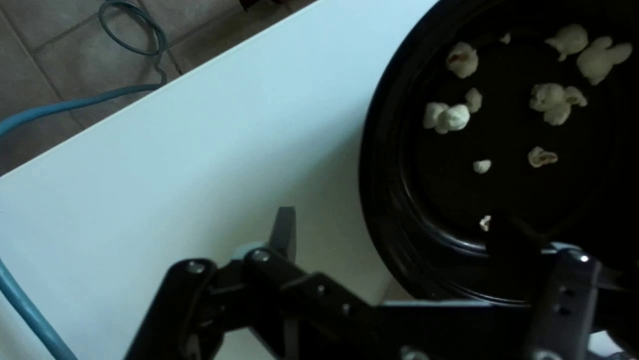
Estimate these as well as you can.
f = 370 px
Q: What's the distance from my viewpoint to point (265, 97)?
A: I'd estimate 20.5 centimetres.
Q: So how far away from us is point (49, 322) in this picture?
A: Roughly 24.8 centimetres.
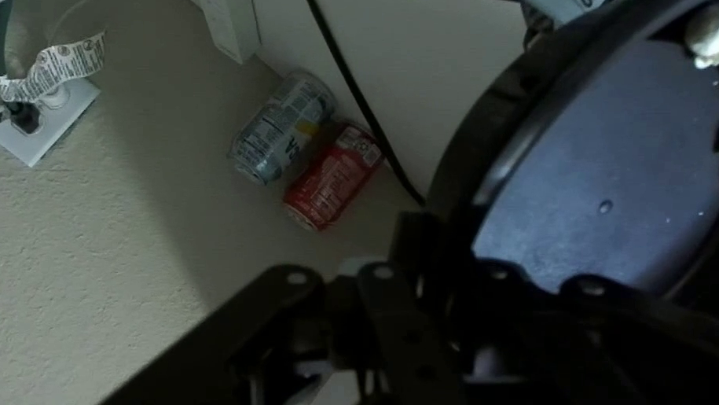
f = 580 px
Q: What's the distance from my viewpoint to point (374, 100)?
A: I'd estimate 55.8 centimetres.
Q: So how far away from us is point (684, 182) in this picture?
A: Roughly 19.1 centimetres.
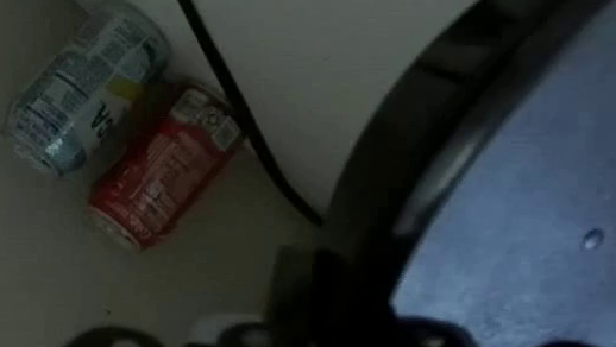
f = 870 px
Q: What's the distance from my viewpoint to point (181, 219)?
A: I'd estimate 63.2 centimetres.
Q: So how far away from us is point (483, 237) in this picture?
A: Roughly 17.4 centimetres.
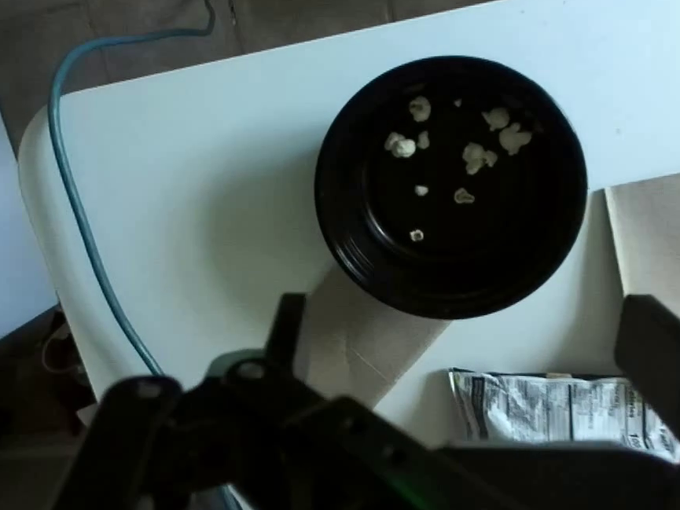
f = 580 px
Q: What's the distance from my viewpoint to point (68, 509)?
A: I'd estimate 8.1 centimetres.
Q: So how far away from us is point (248, 6) in this picture?
A: Roughly 116.5 centimetres.
